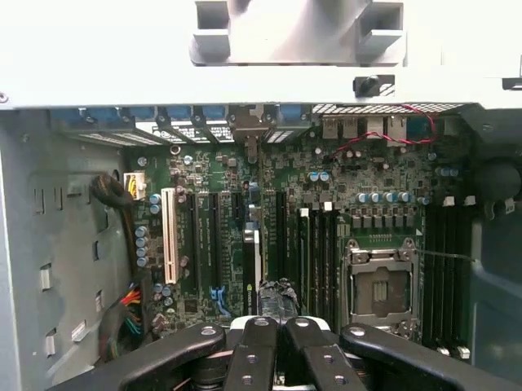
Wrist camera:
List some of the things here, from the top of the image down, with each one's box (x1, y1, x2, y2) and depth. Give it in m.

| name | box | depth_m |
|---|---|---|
| green computer motherboard | [129, 126, 471, 340] | 0.300 |
| white PCI slot | [161, 188, 178, 283] | 0.284 |
| black RAM slot | [276, 191, 290, 279] | 0.295 |
| blue capacitor | [383, 191, 398, 203] | 0.297 |
| black RAM slot | [209, 193, 223, 288] | 0.299 |
| blue capacitor | [356, 193, 369, 203] | 0.296 |
| black RAM slot | [186, 194, 200, 291] | 0.292 |
| blue capacitor | [149, 194, 161, 204] | 0.289 |
| blue capacitor | [149, 204, 161, 214] | 0.289 |
| black RAM slot | [443, 206, 462, 347] | 0.312 |
| black RAM slot | [422, 207, 436, 347] | 0.306 |
| black RAM slot | [433, 208, 447, 344] | 0.305 |
| blue capacitor | [135, 226, 148, 238] | 0.290 |
| blue capacitor | [135, 237, 148, 248] | 0.290 |

